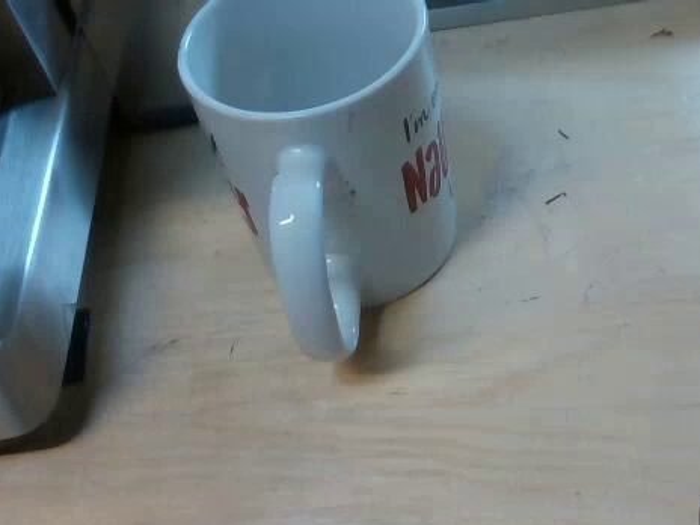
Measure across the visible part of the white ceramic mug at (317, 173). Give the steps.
True size ~ 7.6 cm
Endpoints: (230, 186), (446, 155)
Size in pixels = sqrt((446 - 230)**2 + (186 - 155)**2) = 218 px
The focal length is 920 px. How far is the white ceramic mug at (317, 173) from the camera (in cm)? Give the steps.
Depth = focal length * true size / size in pixels = 920 * 7.6 / 218 = 32.1 cm
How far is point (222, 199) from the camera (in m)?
0.40
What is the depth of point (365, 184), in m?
0.30
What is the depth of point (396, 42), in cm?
32.0
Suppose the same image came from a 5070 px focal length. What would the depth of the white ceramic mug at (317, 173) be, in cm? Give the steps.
Depth = focal length * true size / size in pixels = 5070 * 7.6 / 218 = 176.8 cm
